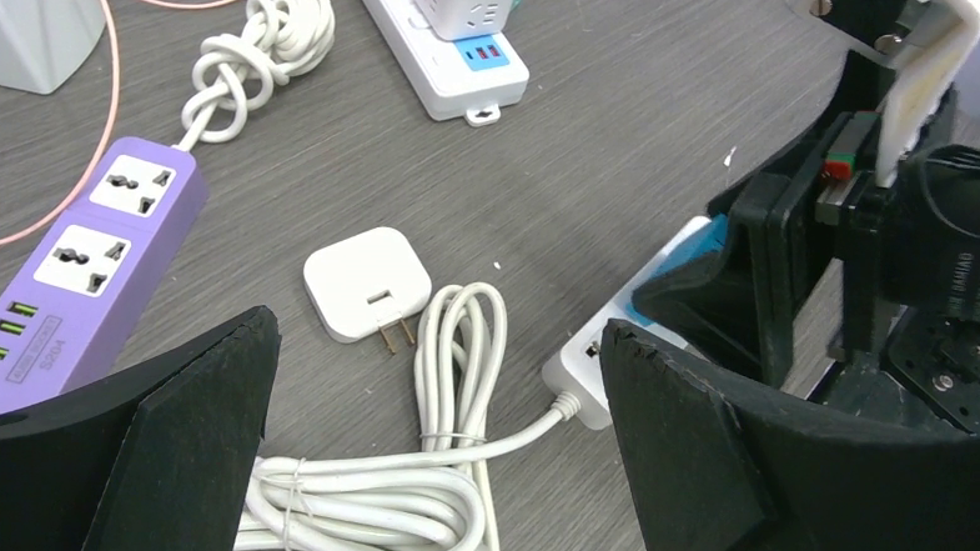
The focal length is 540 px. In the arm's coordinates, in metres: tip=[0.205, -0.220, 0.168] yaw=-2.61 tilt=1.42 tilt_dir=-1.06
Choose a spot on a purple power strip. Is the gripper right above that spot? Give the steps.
Purple power strip: pixel (48, 340)
Going straight down, the gripper lands at: (391, 452)
Offset right in the image ≈ -0.164 m
Offset up in the image ≈ 0.036 m
Image right, in the arm's axes = (cos(yaw), sin(yaw)) = (cos(-2.61), sin(-2.61)) = (-0.862, -0.507)
Image up, in the arm's axes = (-sin(yaw), cos(yaw)) = (0.507, -0.862)
Move = offset right × image right + offset up × image up = -0.164 × (-0.862, -0.507) + 0.036 × (0.507, -0.862) = (0.160, 0.052) m
New position = tip + move = (0.205, -0.220) + (0.160, 0.052) = (0.365, -0.168) m
Distance to move = √(0.160² + 0.052²) = 0.168 m
Lined up (within 0.02 m)? 0.168 ≥ 0.02, so no
